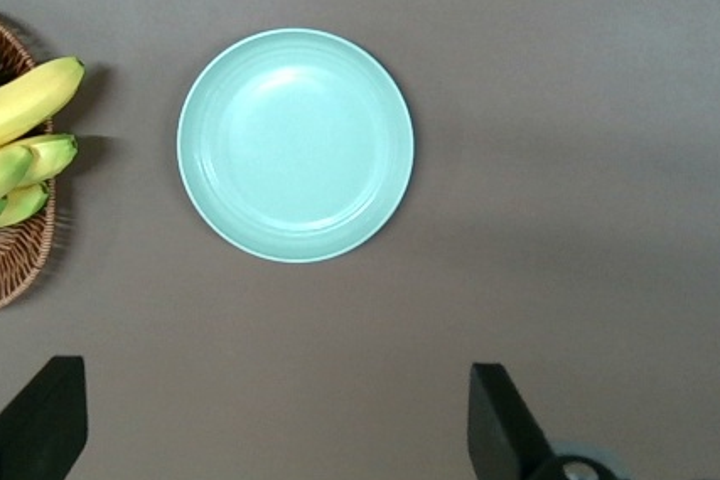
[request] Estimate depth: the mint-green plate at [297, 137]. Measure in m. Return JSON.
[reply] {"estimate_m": 0.568}
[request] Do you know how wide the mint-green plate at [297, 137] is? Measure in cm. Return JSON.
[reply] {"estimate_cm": 19.9}
